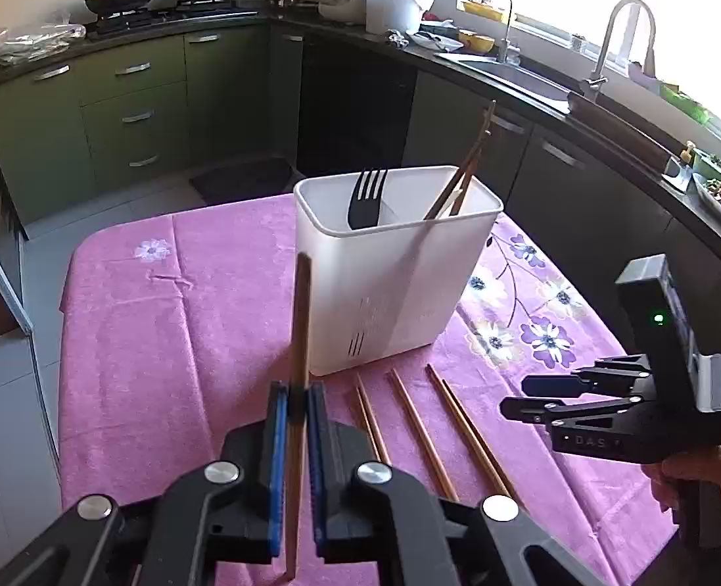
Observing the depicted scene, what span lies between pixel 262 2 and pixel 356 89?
967mm

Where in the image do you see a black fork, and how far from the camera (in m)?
(366, 196), 0.291 m

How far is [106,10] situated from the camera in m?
1.148

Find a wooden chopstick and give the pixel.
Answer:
(299, 324)

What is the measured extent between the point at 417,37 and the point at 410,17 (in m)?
0.122

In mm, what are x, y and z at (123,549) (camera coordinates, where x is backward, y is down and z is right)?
(-56, 50, -43)

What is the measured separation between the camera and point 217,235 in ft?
1.480

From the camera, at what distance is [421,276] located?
289 millimetres

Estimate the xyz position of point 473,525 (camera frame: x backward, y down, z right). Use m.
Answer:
(-0.068, 0.045, 0.024)

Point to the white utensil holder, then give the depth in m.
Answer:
(397, 285), 0.284 m

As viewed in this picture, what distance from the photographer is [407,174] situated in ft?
0.973

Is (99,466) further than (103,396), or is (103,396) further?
(103,396)

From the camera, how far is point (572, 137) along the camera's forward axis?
2.642ft

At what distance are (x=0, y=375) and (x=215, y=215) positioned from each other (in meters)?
1.133

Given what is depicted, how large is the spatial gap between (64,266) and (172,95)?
2.811 ft

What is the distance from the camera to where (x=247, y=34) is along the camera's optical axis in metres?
1.464

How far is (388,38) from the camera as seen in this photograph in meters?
1.105

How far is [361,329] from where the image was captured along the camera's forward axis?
12.12 inches

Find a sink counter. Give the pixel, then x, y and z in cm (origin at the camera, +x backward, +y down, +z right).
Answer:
(595, 107), at (-78.5, -43.7, 58.7)

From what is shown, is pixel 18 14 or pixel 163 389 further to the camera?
pixel 18 14
